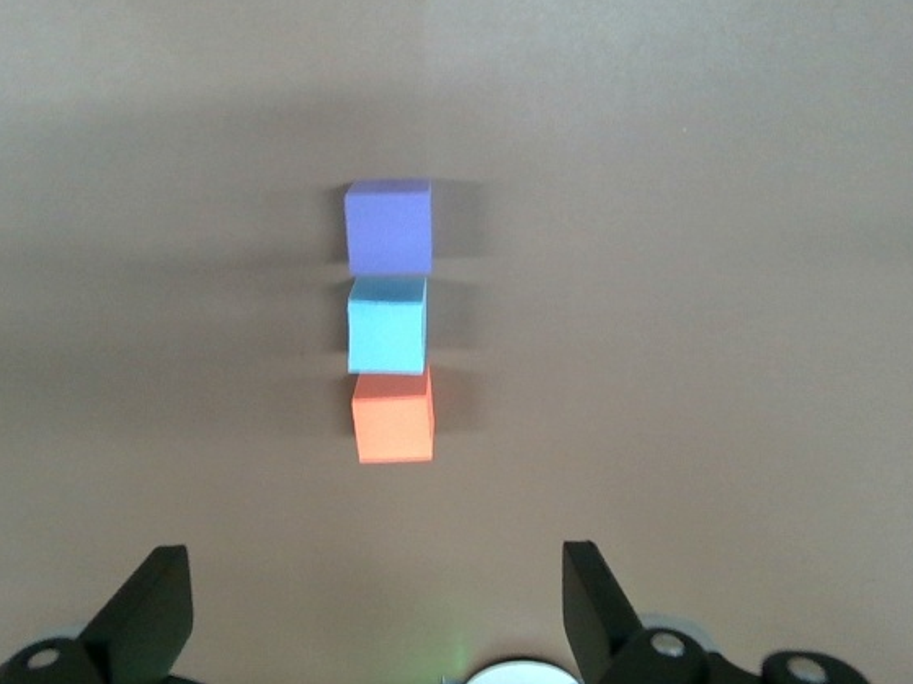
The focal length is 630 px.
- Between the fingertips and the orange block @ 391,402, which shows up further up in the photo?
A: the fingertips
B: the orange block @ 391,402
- B: the orange block @ 391,402
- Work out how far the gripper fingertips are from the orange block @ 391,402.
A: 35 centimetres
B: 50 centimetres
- A: 35 centimetres
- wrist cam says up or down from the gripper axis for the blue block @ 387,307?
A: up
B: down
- A: up
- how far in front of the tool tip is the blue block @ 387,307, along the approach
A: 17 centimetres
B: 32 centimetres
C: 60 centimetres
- B: 32 centimetres
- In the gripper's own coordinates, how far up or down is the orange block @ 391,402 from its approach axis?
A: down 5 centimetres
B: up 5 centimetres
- A: down 5 centimetres
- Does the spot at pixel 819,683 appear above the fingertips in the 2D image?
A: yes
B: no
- B: no
